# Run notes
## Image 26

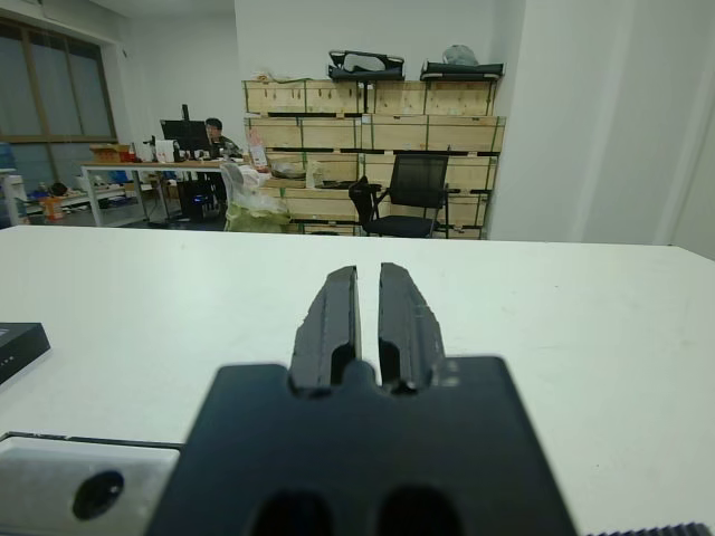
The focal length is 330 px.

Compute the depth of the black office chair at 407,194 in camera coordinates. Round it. roughly 2.4 meters
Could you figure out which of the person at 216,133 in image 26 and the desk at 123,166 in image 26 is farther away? the person
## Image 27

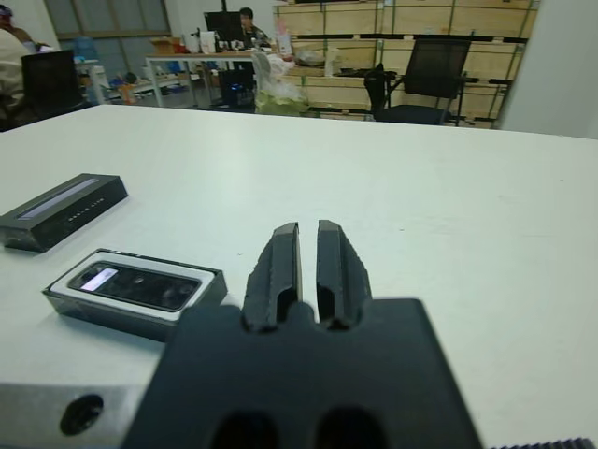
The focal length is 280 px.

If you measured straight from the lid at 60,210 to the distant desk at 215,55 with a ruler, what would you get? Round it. roughly 3.3 meters
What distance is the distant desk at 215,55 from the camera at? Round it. roughly 2.8 meters
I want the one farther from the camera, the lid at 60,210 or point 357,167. point 357,167
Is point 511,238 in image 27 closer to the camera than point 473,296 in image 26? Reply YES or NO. YES
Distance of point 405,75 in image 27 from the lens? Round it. roughly 2.1 meters
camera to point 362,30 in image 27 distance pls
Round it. roughly 2.3 meters
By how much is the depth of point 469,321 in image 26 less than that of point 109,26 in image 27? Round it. 3.1 meters
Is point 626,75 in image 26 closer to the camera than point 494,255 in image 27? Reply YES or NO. NO
